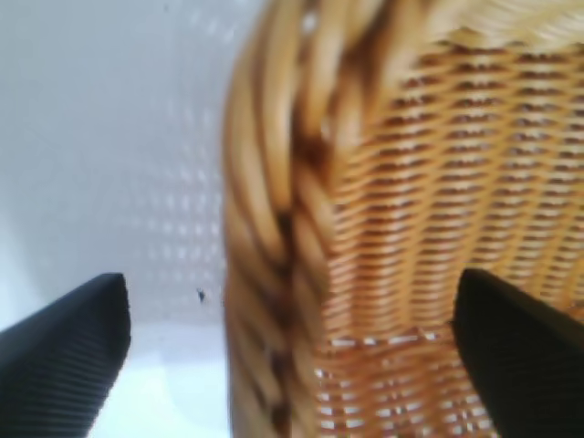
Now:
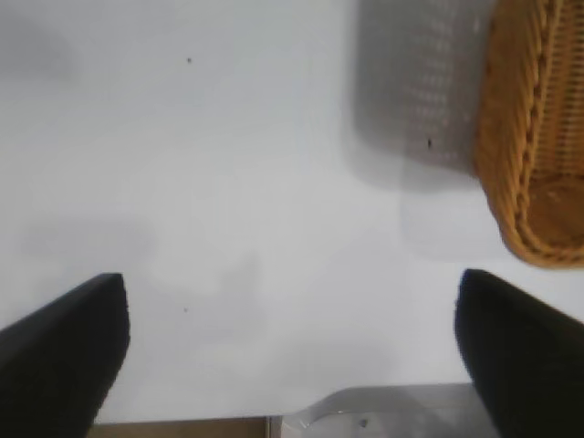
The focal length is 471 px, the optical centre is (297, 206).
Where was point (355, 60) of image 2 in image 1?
out of view
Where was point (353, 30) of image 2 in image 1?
out of view
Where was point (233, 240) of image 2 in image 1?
out of view
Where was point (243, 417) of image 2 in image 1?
out of view
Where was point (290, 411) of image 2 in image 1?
out of view
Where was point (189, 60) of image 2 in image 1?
out of view
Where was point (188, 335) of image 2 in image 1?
out of view
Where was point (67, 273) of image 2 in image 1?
out of view
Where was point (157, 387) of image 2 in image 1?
out of view
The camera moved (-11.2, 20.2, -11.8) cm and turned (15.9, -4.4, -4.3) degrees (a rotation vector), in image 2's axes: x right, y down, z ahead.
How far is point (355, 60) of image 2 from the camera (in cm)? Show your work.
Same point in image 1: out of view, so can't triangulate
Depth by eye: about 25.2 cm
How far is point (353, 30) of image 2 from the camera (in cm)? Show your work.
Same point in image 1: out of view, so can't triangulate
Depth by eye: about 24.8 cm
